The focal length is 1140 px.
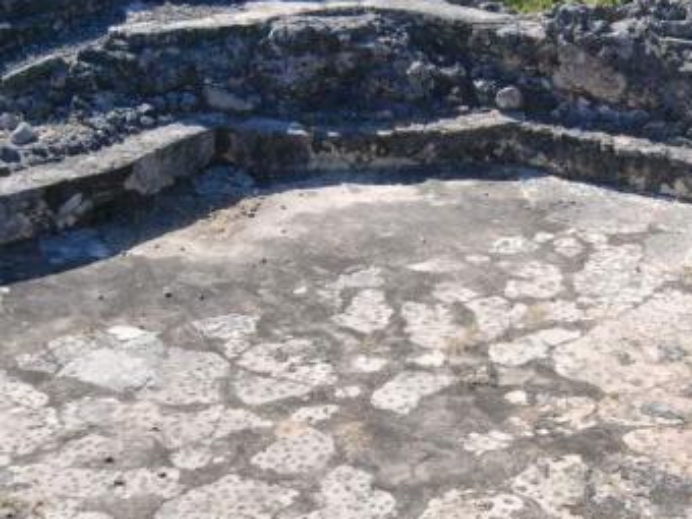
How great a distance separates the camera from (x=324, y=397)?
536 cm

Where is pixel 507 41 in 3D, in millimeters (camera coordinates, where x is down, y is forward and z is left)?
(-1626, 8534, -1210)

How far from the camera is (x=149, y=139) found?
7.69 meters

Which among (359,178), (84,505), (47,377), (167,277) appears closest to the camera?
(84,505)

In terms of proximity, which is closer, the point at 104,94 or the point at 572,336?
the point at 572,336

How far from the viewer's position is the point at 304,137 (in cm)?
805

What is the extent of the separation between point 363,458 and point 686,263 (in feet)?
9.10

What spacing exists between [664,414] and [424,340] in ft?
4.34

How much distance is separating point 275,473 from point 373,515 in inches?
20.3

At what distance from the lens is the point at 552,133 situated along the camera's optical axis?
8.07 m

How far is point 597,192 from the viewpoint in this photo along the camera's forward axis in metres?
7.76

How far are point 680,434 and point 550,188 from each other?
10.3 feet

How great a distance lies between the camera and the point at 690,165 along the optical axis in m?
7.50

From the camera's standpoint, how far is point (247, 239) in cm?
714

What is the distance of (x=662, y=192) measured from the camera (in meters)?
7.66

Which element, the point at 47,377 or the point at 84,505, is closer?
the point at 84,505

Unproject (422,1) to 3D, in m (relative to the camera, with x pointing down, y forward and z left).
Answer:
(-2.16, 9.63, -0.64)

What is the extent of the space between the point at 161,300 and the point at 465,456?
2.20 m

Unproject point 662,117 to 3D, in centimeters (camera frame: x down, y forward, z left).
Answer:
(-103, 809, -227)

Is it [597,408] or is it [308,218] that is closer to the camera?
[597,408]

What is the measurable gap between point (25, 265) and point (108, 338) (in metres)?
1.09

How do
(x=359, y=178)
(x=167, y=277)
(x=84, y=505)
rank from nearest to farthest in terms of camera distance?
(x=84, y=505), (x=167, y=277), (x=359, y=178)

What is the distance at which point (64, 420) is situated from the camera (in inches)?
205
